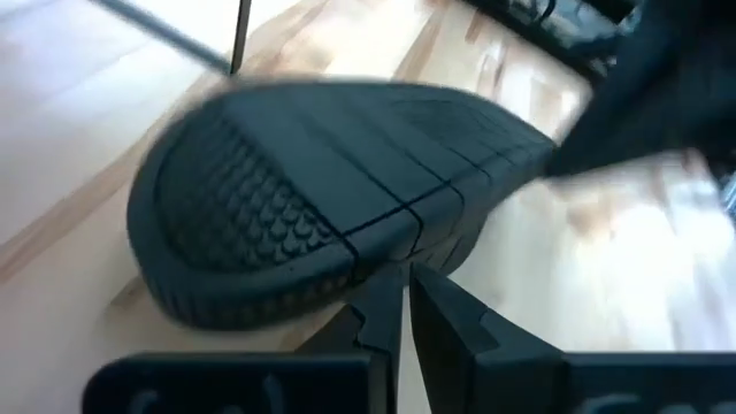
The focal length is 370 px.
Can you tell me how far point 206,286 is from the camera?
9.4cm

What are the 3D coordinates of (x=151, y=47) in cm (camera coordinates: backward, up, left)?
(-23.7, 10.5, 14.1)

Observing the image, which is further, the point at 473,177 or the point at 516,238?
the point at 516,238

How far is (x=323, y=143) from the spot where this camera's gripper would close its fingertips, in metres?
0.053

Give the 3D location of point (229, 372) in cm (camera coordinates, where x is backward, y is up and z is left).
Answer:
(-3.3, -1.4, 1.3)

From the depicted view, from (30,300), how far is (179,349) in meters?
0.055

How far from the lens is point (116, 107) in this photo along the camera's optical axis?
0.200 metres

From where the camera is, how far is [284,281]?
9.5 cm

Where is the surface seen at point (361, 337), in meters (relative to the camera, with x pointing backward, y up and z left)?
(-0.061, -0.021, 0.002)

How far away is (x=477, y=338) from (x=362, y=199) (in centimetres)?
6.1

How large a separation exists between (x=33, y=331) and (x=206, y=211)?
0.290 feet

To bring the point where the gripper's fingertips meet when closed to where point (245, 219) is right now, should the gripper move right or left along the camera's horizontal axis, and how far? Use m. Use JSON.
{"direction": "left", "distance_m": 0.045}

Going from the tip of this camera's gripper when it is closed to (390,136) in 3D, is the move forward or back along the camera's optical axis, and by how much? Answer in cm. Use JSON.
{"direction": "forward", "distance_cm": 3.0}

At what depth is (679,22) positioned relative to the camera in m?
0.110

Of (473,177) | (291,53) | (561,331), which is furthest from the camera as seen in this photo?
(291,53)

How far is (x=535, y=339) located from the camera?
2.40 inches

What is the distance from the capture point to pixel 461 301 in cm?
7.6

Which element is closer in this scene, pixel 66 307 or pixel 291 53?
pixel 66 307

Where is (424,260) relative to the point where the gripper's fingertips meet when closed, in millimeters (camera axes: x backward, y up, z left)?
(-17, 2, -8)

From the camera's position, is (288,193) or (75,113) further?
(75,113)

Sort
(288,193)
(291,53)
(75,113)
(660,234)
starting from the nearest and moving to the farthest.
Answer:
(288,193)
(75,113)
(291,53)
(660,234)

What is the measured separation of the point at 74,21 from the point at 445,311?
28.0 cm

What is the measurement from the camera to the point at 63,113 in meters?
0.185

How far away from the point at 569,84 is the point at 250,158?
532 millimetres

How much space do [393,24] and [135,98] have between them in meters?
0.296

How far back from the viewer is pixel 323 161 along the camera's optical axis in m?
0.121

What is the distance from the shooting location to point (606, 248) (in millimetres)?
321
